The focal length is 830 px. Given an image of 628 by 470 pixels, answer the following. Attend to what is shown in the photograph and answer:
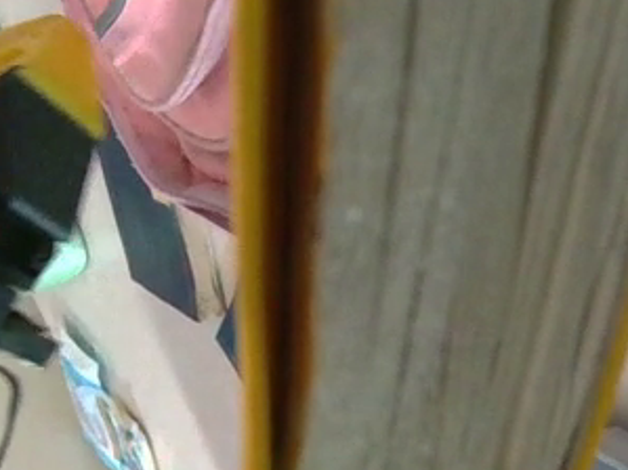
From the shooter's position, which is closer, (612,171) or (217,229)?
(612,171)

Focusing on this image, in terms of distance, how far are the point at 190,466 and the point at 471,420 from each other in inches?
27.52

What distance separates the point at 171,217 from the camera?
539mm

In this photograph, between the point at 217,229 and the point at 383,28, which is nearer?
the point at 383,28

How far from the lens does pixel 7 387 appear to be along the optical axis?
3.080ft

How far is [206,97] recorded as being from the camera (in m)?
0.351

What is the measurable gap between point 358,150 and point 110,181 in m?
0.584

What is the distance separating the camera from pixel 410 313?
4.8cm

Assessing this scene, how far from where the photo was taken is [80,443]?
942 millimetres

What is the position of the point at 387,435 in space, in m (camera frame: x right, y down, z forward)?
(0.004, 0.012, 0.049)

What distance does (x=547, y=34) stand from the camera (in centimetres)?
4.5

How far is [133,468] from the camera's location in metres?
0.817

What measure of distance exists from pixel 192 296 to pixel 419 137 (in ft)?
1.704

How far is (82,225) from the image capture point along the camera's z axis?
0.718 meters

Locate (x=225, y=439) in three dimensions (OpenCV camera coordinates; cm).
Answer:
(-6.6, 15.5, 62.4)

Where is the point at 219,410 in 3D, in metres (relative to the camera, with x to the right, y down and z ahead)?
(-0.069, 0.131, 0.615)

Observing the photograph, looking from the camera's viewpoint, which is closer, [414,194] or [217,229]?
[414,194]

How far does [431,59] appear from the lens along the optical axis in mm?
44

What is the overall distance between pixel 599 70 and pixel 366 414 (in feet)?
0.079

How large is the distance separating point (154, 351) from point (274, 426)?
0.654 meters
